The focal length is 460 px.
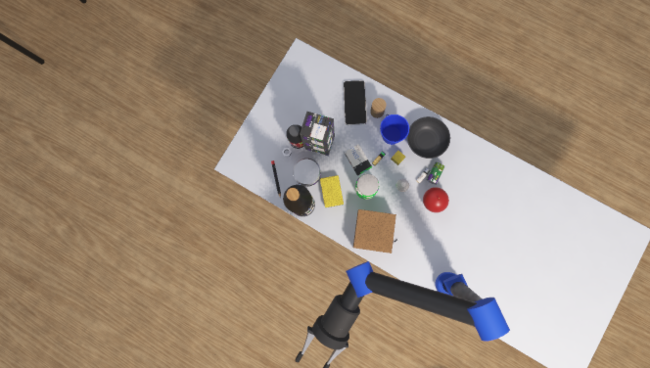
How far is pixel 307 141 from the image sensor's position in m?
1.306

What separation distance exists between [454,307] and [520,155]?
1496 mm

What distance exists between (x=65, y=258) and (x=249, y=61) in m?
1.291

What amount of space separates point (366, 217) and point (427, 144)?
0.309 m

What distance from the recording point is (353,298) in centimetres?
101.2

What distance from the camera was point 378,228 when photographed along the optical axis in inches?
52.38

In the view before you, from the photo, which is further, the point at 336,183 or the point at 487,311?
the point at 336,183

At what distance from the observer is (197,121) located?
2244 mm

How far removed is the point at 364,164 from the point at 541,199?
541 millimetres

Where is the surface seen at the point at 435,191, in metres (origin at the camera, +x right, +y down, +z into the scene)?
(0.322, 0.021, 1.349)

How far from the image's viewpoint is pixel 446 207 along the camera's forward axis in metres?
1.359

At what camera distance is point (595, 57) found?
2.211 metres

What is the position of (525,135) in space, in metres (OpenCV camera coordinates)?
(0.944, -0.229, 2.175)

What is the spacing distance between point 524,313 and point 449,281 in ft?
0.988

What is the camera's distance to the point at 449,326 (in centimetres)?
207.9

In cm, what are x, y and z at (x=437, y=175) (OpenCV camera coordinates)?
(33.7, -2.5, 138.7)

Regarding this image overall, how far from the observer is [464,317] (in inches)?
34.16

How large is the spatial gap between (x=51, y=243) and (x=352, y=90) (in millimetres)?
1678

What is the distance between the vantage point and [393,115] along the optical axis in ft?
4.476
